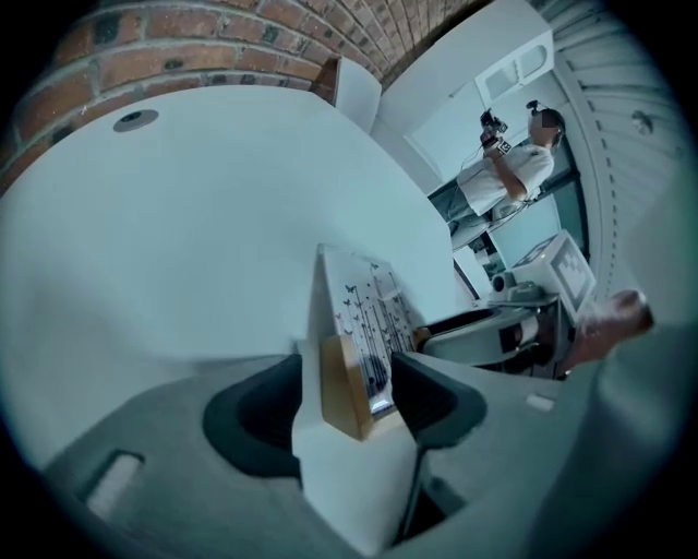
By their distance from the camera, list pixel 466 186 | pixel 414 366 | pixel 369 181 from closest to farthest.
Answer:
pixel 414 366, pixel 369 181, pixel 466 186

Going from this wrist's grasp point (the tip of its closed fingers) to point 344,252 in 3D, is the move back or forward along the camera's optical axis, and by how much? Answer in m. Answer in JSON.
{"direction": "forward", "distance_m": 0.043}

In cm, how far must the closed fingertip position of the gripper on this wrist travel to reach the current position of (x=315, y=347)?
3.1

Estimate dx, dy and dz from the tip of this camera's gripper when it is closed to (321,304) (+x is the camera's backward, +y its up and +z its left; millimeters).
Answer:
(-16, 32, 28)

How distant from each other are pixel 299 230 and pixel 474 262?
2992 mm

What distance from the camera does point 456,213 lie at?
63.74 inches

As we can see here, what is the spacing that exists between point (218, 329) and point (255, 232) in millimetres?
75

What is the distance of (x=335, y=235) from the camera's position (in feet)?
0.541

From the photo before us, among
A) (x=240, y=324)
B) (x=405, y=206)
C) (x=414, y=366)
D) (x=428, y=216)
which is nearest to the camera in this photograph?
(x=414, y=366)

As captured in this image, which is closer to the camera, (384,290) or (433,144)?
(384,290)

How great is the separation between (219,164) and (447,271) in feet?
1.354

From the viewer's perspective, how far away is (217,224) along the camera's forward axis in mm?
100

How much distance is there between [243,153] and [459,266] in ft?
9.896

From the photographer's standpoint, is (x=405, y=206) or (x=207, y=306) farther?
(x=405, y=206)

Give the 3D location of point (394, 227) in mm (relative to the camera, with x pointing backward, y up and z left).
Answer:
(-247, 77, -73)

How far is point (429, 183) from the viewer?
0.887 meters

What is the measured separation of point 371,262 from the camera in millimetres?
166

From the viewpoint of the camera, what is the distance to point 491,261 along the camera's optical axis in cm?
214.2

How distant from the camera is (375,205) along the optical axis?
0.239 meters

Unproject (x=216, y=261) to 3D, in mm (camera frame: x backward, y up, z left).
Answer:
(-92, 10, 87)

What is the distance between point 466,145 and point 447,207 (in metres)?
0.755

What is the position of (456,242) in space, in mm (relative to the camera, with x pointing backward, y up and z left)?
(-1912, 445, -1428)

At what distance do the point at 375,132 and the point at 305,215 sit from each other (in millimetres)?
966

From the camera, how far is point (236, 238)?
0.105 meters

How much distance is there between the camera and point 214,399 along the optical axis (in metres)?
0.036

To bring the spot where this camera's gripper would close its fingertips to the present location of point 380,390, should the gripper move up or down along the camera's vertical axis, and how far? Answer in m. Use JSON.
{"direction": "down", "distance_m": 0.028}

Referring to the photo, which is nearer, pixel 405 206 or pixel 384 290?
pixel 384 290
